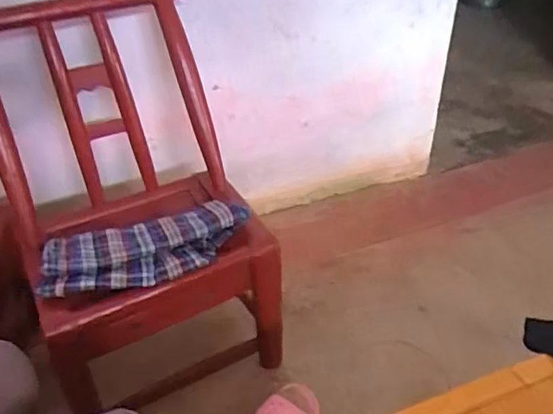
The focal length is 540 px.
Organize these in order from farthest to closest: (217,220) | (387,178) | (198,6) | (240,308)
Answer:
1. (387,178)
2. (240,308)
3. (198,6)
4. (217,220)

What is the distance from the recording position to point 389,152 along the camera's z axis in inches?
54.40

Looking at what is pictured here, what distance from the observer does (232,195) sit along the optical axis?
0.895 m

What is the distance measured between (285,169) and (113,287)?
62.0 cm

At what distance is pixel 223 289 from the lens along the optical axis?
2.783ft

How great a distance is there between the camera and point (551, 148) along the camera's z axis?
1567mm

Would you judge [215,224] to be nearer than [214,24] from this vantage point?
Yes

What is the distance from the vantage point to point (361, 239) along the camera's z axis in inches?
49.34

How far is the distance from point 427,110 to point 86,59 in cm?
86.6

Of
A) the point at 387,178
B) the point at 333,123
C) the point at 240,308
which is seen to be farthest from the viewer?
the point at 387,178

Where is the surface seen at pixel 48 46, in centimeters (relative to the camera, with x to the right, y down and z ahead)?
(-33.5, -23.6, 78.5)

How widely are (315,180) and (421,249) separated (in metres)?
0.299

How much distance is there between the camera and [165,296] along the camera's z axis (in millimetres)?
786

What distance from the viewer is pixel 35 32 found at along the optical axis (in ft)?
2.536

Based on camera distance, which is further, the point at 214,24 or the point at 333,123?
the point at 333,123

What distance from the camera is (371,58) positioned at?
1223 mm

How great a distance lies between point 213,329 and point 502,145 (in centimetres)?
104.2

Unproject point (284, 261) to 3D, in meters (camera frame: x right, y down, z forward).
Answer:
(0.018, 0.122, 1.236)

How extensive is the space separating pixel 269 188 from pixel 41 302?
658 millimetres

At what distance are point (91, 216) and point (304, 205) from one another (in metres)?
0.573

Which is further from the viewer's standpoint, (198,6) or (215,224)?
(198,6)

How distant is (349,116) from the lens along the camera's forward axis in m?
1.289

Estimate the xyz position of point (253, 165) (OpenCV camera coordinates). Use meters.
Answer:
(-0.053, -0.096, 1.236)
